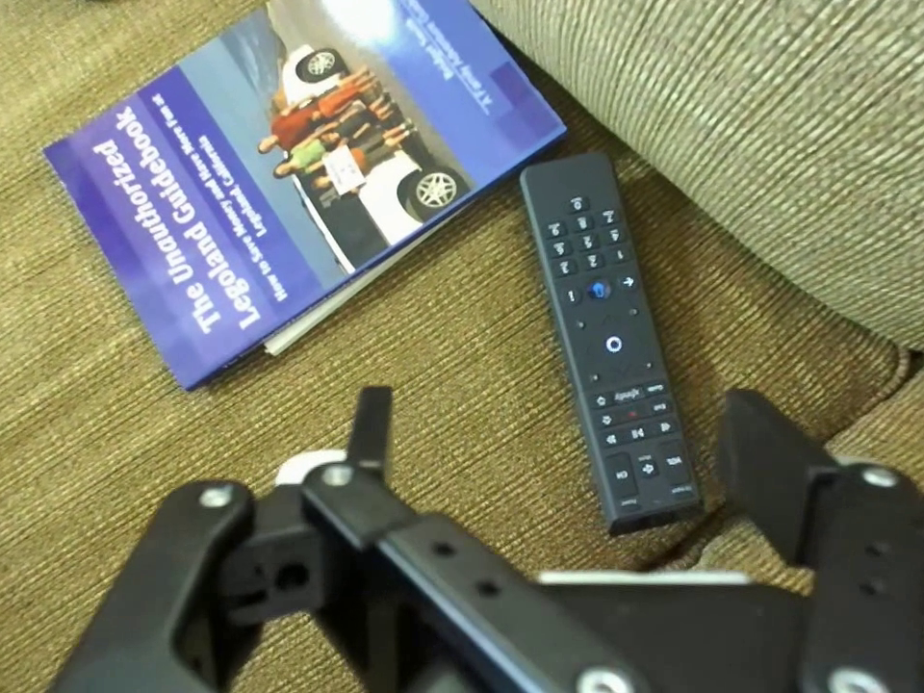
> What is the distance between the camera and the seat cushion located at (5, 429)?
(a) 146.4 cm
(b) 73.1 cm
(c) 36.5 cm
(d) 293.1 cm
c
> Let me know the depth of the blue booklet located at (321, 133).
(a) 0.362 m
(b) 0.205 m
a
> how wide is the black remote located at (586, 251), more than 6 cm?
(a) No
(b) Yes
a
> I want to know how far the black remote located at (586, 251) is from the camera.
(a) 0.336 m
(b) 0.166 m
a
